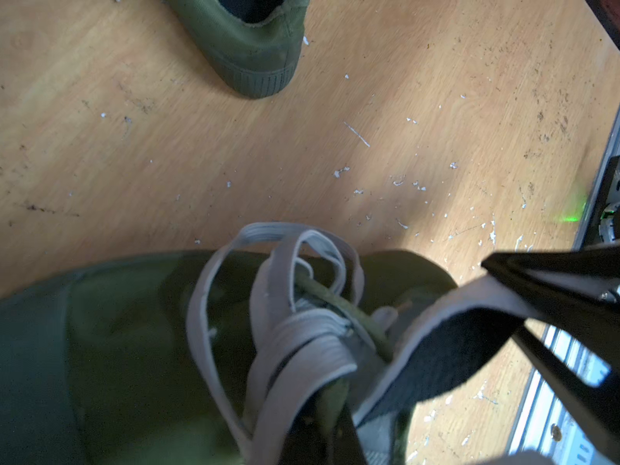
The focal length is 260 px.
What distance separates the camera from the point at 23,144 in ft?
0.548

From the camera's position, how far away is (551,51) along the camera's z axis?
0.346 meters

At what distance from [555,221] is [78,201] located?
495 millimetres

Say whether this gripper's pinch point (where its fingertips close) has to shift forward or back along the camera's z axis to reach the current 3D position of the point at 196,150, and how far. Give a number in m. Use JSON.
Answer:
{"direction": "forward", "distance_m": 0.104}

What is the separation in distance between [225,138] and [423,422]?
0.304 metres

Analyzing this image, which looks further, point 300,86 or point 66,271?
point 300,86

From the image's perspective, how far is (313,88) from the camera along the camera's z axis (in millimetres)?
232

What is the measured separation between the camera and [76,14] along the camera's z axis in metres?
0.180

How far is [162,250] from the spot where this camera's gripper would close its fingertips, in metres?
0.146

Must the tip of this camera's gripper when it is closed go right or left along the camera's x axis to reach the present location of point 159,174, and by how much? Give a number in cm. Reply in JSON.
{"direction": "left", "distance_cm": 11.0}

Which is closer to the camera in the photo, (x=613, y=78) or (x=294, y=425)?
(x=294, y=425)

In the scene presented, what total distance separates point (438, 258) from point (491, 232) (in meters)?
0.083

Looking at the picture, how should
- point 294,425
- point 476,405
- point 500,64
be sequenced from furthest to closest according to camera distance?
point 500,64
point 476,405
point 294,425

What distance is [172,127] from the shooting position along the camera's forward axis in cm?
19.4

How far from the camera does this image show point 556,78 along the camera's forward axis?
34.6 cm

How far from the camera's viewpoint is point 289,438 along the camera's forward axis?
6.5 cm

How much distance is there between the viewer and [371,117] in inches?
9.82

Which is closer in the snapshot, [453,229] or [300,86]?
[300,86]

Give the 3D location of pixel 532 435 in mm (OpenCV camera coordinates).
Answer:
(257, 221, 294)

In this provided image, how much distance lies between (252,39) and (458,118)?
235mm

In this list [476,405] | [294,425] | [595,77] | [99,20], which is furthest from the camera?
[595,77]

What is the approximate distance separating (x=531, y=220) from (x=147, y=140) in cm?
41.0

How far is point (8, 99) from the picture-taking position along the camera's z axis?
0.166 meters

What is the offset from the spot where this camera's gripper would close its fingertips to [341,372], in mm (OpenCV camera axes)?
(8, -9, -12)

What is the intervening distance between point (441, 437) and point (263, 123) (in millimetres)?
328

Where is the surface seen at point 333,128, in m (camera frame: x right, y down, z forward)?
(0.022, -0.088, 0.236)

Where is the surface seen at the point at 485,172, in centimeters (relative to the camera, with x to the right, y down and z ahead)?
(20.1, -6.4, 29.4)
